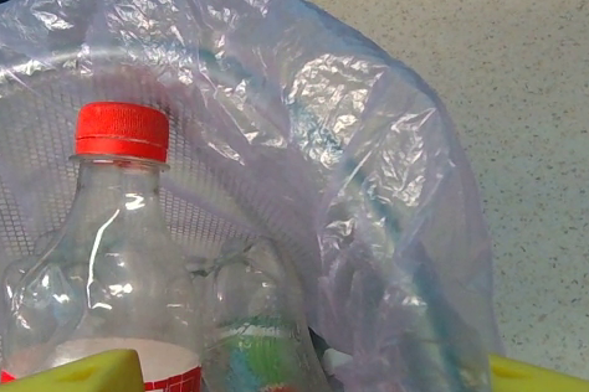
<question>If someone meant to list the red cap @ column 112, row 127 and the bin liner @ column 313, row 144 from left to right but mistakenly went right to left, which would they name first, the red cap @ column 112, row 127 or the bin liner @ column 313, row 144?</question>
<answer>the bin liner</answer>
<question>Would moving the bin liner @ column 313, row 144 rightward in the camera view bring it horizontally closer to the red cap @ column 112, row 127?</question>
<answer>no</answer>
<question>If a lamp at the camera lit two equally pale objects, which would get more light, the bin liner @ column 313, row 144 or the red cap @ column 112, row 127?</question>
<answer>the bin liner</answer>
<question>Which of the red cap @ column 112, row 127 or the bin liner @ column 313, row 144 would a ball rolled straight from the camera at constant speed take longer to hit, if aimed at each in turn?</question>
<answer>the red cap</answer>
